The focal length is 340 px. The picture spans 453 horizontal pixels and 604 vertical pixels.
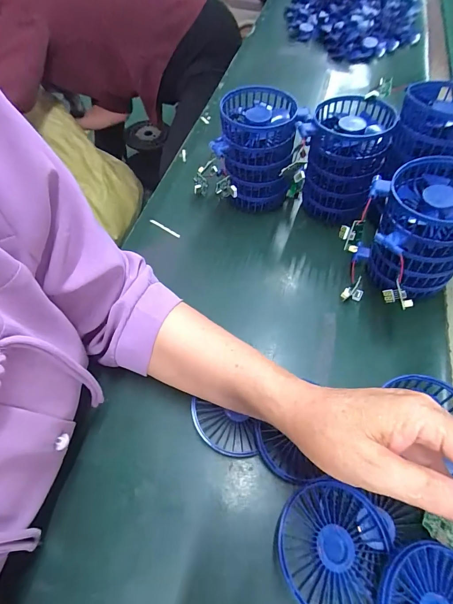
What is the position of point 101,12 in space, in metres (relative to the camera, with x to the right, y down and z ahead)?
(-0.320, -0.739, 0.858)

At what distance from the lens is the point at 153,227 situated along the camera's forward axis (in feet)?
1.541

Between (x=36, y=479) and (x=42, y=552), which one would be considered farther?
(x=42, y=552)

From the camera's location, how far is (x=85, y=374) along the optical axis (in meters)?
0.269

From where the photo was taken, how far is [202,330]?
0.280 metres

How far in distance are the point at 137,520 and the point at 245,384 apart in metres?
0.158

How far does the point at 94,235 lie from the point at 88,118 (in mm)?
1112

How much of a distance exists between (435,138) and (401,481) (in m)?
0.324

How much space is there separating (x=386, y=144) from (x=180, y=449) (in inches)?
14.89

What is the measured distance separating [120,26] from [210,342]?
3.322 ft

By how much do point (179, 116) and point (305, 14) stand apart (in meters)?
0.488

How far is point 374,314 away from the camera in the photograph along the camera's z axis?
37.8 cm

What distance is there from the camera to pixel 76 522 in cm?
28.2

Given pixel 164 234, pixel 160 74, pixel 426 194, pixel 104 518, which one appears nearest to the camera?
pixel 104 518

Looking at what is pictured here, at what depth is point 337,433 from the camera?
0.199m

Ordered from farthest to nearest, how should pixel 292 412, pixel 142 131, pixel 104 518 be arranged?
pixel 142 131, pixel 104 518, pixel 292 412

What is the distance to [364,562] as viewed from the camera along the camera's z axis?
0.252 metres

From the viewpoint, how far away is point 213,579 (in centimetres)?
26.2

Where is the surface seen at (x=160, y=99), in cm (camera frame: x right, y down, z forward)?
(-21.0, -64.3, 106.7)

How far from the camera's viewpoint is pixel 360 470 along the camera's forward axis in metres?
0.189

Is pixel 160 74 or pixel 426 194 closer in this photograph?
pixel 426 194

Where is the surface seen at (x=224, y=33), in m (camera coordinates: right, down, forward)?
(-0.005, -0.638, 0.798)

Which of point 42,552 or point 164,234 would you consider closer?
point 42,552
